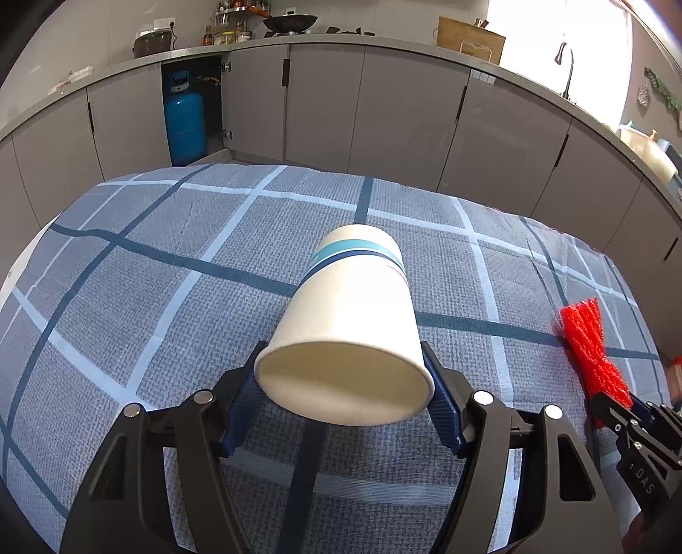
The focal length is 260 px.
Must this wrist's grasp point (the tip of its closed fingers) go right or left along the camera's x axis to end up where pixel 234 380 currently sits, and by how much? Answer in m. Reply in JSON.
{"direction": "left", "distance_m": 0.037}

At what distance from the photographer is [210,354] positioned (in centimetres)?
12.7

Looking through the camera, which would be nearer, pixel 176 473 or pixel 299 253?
pixel 176 473

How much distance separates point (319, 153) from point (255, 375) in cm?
127.7

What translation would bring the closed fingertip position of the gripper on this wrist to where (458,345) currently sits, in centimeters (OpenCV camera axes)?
(7.1, 0.5, 1.4)

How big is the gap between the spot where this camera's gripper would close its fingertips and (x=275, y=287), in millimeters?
61

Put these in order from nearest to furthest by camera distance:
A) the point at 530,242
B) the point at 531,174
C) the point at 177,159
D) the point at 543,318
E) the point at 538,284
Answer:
the point at 543,318
the point at 538,284
the point at 530,242
the point at 531,174
the point at 177,159

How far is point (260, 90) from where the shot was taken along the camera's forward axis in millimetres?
1061

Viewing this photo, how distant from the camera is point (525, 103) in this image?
607mm

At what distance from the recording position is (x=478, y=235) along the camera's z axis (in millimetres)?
225

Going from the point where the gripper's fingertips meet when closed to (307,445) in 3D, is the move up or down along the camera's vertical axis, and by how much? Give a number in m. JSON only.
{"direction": "down", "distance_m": 0.041}

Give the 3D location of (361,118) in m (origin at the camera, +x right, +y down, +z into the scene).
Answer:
(0.085, -0.694, 0.977)

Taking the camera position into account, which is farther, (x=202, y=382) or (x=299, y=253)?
(x=299, y=253)

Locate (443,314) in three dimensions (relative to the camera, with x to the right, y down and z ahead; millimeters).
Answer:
(66, 22, 161)

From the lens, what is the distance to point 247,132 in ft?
4.17

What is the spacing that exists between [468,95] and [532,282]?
90.7 centimetres

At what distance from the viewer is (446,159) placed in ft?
3.03

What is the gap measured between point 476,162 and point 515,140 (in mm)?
194

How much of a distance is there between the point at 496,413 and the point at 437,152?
1079mm

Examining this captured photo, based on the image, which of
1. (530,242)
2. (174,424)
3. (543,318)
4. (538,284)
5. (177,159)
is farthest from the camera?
(177,159)

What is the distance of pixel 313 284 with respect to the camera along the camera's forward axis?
0.310 feet

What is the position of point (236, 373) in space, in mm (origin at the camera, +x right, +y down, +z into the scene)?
(-38, 34, 87)

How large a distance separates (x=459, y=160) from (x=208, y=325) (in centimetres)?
106.5

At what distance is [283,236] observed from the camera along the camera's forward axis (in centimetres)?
19.7

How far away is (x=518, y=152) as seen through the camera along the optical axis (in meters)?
0.74

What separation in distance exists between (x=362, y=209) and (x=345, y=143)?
102.4 cm

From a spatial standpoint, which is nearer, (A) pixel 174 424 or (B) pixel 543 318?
(A) pixel 174 424
